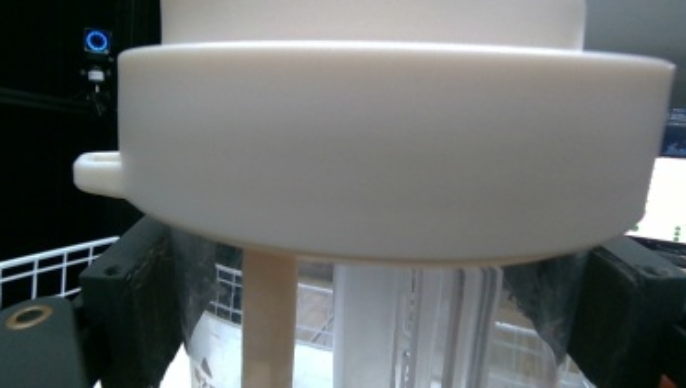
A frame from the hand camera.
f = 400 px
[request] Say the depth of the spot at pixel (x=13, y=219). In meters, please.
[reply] The depth is 1.11 m.
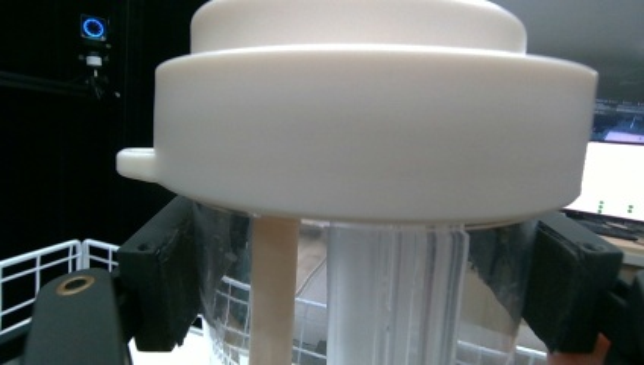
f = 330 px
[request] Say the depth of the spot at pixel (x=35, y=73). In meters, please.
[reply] The depth is 1.06 m.
